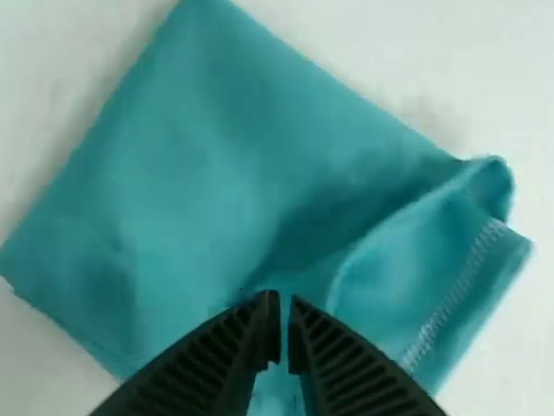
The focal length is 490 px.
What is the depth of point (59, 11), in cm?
21.1
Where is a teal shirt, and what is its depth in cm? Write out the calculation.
Position in the image: (198, 193)
Opposite edges: (94, 121), (454, 367)
Size in pixels = sqrt((454 - 94)^2 + (367 - 121)^2) = 436 px
True size: about 17.9 cm
Depth = focal length * true size / size in pixels = 490 * 17.9 / 436 = 20.1 cm
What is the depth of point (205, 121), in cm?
20.5
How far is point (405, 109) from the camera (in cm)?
22.4
